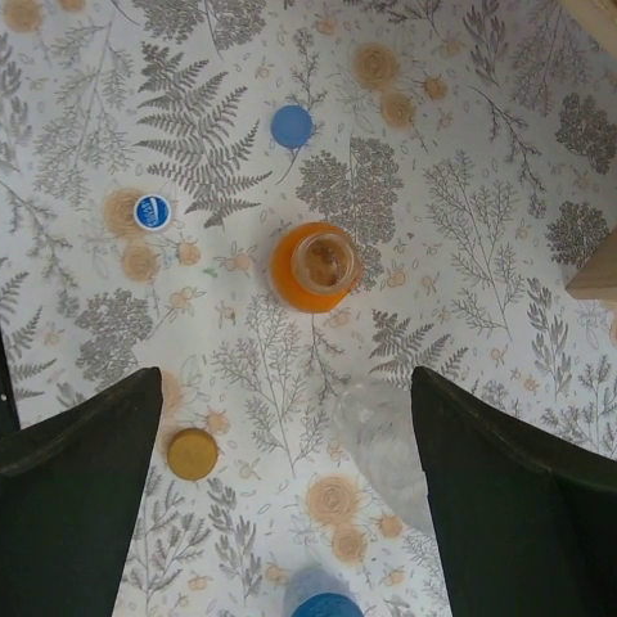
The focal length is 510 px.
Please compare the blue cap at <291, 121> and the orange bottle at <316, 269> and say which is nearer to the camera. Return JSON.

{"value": "orange bottle"}

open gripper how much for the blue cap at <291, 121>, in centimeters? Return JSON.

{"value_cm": 3.4}

